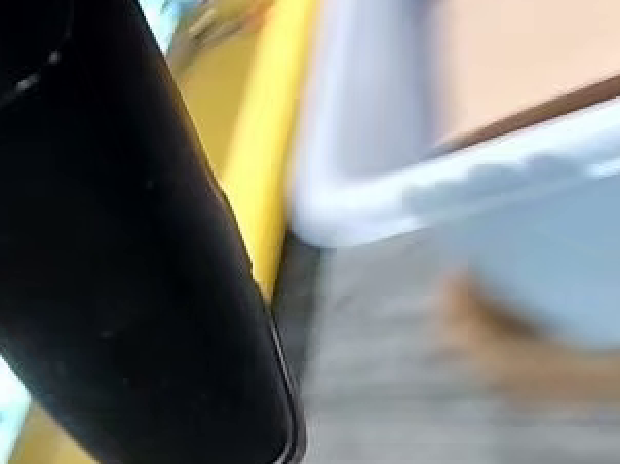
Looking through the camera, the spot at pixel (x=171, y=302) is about 7.1 centimeters away.
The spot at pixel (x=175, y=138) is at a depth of 6.5 centimeters.
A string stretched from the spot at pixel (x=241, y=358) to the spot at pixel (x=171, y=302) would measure 1.6 centimeters.
